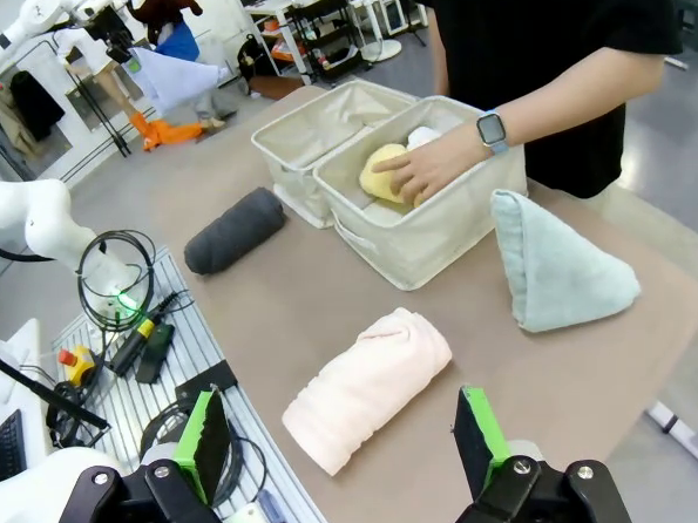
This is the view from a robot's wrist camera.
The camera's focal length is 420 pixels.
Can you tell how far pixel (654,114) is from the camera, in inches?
78.4 in
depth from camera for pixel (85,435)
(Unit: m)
0.798 m
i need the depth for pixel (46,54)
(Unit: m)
2.965 m
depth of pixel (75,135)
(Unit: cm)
356.3 cm
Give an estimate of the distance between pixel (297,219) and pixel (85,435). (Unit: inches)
27.8 in
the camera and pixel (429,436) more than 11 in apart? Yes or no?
yes
